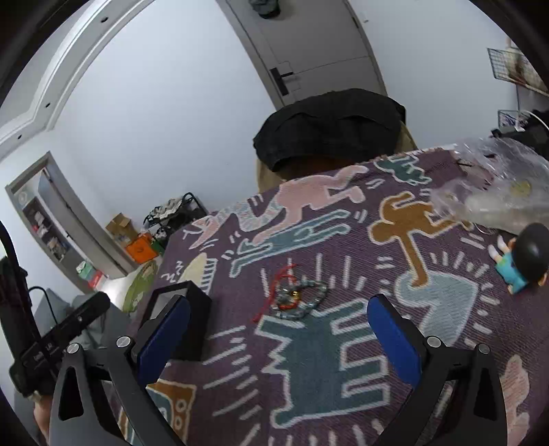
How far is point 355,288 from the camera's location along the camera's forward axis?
0.25 meters

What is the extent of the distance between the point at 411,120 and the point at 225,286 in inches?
60.15

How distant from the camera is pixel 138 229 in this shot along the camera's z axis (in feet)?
7.23

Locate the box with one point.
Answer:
(191, 301)

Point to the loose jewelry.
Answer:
(295, 296)

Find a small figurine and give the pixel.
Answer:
(525, 261)

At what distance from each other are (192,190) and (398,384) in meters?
2.04

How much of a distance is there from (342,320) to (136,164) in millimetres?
2191

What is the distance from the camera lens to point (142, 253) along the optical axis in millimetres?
2245

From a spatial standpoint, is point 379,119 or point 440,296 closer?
point 440,296

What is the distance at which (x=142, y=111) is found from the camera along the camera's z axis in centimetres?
131.8

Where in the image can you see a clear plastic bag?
[498,192]

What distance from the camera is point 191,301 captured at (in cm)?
29.3

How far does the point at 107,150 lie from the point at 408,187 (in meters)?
2.44

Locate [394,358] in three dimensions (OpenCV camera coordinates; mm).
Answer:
(51, 54, 72)

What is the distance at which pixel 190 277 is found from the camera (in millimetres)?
419

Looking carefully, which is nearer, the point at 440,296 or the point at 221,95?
the point at 440,296

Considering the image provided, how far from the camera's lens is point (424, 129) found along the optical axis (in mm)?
971

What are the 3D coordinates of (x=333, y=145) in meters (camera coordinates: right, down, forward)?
(0.164, -0.268, 0.572)

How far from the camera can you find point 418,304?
196mm

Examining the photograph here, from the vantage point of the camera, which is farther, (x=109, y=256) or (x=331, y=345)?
(x=109, y=256)
